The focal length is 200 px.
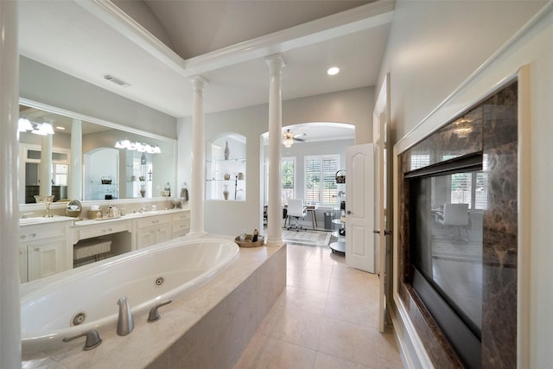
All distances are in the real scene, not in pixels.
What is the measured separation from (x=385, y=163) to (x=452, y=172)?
0.99 metres

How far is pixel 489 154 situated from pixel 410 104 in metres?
0.95

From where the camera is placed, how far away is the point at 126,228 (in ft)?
10.9

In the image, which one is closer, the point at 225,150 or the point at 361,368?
the point at 361,368

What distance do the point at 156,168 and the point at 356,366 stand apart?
472 cm

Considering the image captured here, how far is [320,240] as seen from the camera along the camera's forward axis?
4828mm

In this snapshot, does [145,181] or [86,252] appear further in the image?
[145,181]

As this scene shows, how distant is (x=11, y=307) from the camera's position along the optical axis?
58 cm

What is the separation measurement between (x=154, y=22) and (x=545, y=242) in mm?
3531

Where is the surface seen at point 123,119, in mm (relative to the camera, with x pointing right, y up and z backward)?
(-2909, 1236, -3725)

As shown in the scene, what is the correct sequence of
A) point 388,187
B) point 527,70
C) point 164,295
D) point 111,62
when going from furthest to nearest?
point 111,62, point 388,187, point 164,295, point 527,70

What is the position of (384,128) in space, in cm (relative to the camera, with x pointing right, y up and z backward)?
(96, 50, -174)

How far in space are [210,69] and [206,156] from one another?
2.08 meters

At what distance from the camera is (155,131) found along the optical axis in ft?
14.2

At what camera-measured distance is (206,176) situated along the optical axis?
4387mm

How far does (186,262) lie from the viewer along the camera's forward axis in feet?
7.94

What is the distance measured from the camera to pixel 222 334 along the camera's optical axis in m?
1.33

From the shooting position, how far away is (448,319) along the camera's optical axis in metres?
0.93

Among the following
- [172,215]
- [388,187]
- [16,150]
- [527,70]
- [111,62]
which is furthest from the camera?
[172,215]

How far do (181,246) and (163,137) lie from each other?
3.03m

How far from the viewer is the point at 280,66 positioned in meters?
2.52

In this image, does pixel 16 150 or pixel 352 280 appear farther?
pixel 352 280

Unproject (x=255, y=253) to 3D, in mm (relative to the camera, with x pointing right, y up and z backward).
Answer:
(-244, -795, -2246)
